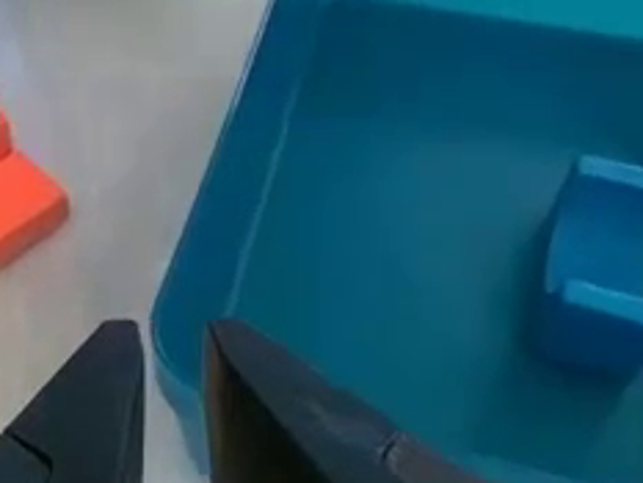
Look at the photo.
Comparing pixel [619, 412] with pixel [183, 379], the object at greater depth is pixel [619, 412].
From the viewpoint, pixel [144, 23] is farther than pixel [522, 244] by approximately 53 mm.
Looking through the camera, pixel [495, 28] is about 397 mm away.
